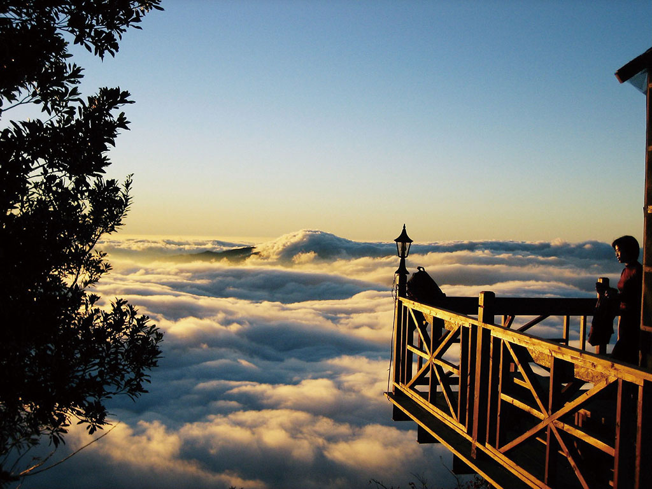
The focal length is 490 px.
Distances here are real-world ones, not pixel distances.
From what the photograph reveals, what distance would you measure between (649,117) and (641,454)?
361 centimetres

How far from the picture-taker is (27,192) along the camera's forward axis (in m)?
5.46

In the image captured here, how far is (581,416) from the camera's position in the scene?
21.6 feet

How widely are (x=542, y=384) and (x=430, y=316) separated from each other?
2227 millimetres

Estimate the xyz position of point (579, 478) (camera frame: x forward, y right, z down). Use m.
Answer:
(4.52, 2.32, 2.14)

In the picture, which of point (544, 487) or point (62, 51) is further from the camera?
point (62, 51)

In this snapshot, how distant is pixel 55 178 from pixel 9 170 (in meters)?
0.89

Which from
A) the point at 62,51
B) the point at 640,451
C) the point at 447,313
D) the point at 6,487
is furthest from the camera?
the point at 447,313

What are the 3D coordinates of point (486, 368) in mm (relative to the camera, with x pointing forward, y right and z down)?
(6145, 1997, 1538)

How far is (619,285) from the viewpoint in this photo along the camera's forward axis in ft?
20.6

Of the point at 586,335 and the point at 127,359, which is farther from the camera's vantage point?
the point at 586,335

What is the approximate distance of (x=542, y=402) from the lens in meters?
4.98

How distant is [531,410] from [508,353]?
74 centimetres

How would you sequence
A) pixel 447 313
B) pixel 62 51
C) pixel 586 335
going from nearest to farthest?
pixel 62 51 → pixel 447 313 → pixel 586 335

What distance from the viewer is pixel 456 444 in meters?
6.80

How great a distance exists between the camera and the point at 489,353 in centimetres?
613

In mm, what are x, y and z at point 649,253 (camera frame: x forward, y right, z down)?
(5359, 3500, 93)

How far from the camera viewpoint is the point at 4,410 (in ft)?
17.7

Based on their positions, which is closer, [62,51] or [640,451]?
[640,451]

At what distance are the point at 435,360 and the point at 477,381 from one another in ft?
4.17

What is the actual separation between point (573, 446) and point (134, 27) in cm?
680

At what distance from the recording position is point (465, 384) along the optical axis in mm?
6609

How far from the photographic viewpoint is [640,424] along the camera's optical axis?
3715 mm
